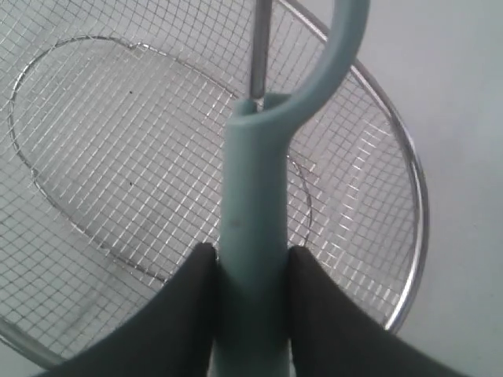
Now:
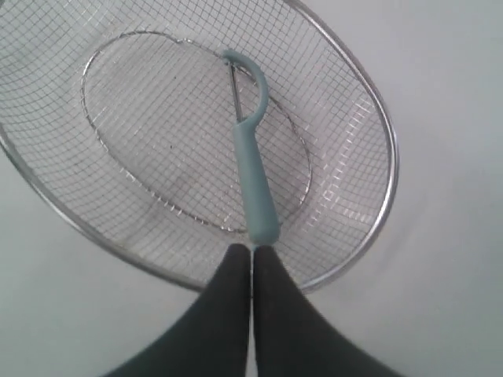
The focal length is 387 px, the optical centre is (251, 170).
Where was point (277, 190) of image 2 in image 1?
hidden
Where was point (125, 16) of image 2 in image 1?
[60, 18]
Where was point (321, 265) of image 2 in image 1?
hidden
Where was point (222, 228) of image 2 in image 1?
hidden
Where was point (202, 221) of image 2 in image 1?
hidden
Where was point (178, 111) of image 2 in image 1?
[135, 138]
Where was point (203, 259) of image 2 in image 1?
hidden
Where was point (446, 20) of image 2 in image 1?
out of view
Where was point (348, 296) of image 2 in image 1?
hidden
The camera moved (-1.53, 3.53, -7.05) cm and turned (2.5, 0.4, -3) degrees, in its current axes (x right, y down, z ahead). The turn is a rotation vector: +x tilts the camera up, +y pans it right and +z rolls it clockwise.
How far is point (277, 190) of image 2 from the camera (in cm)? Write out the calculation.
Same point in image 1: hidden, so can't triangulate
Depth by eye ≈ 31.7 cm
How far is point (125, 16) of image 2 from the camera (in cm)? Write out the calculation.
Same point in image 1: (60, 18)
Lens distortion: small
Corrected for the turn = (60, 18) rotated by (-2.5, -0.4, 3) degrees = (68, 27)
Parallax in x = 68 - 125 = -57 px
Pixels from centre = 68 - 251 = -183 px
Depth = (focal length · move right - pixels from centre · move ahead) / parallax = (387 · (-1.53) - (-183) · (-7.05)) / (-57) = (-592.11 - 1290.15) / (-57) = -1882.26 / (-57) = 33.0 cm
